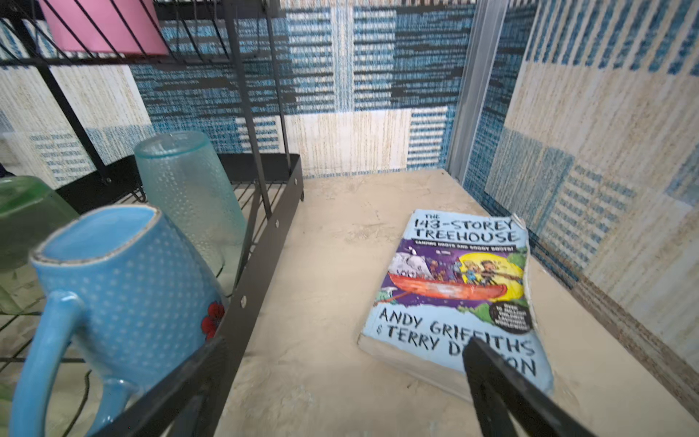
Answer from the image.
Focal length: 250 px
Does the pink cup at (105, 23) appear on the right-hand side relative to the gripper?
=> no
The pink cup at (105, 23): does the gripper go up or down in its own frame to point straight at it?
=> You'd move up.
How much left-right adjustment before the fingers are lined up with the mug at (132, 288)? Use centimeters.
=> 11.5 cm left, more or less.
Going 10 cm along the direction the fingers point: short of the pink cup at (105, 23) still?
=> yes
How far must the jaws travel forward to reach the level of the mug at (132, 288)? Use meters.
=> Estimated 0.037 m.
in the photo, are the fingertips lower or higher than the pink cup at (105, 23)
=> In the photo, the fingertips appear lower than the pink cup at (105, 23).
